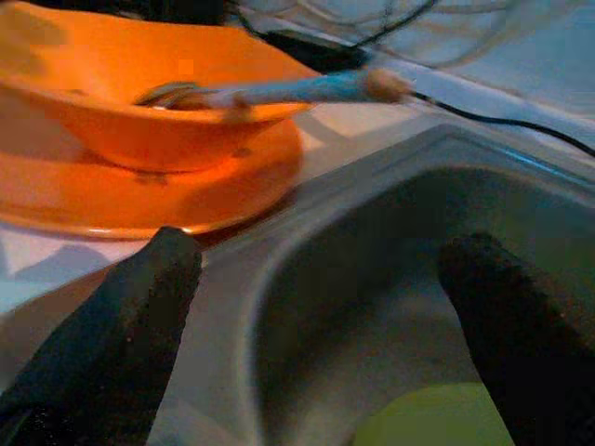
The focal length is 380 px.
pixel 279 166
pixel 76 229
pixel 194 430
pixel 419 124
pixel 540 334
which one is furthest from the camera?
pixel 419 124

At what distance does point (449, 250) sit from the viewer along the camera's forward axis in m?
0.10

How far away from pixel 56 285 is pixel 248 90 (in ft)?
0.35

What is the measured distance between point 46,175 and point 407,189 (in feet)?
0.80

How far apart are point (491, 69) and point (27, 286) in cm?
45.9

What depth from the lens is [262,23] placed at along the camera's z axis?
0.57m

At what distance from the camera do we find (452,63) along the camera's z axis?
432 mm

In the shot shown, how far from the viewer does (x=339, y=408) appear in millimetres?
301

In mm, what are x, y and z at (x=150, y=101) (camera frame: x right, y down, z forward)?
(-86, -71, 219)

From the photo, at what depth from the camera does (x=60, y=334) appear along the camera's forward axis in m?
0.06

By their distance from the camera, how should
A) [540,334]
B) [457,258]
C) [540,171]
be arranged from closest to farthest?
[540,334] → [457,258] → [540,171]

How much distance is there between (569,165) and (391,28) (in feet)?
0.74

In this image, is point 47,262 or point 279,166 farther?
point 279,166

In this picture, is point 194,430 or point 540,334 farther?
point 194,430

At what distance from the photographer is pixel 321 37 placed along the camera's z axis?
513 mm

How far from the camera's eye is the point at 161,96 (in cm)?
22.0

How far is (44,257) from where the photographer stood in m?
0.16

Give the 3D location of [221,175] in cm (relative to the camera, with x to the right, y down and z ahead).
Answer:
(-4.5, -2.8, 22.8)

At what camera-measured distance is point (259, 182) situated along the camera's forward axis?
22.1 cm

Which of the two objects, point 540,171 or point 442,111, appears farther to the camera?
point 442,111

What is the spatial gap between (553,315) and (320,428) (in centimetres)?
26.2

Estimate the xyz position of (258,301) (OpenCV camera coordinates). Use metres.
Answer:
(-0.016, 0.036, 0.166)

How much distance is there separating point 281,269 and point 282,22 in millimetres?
489
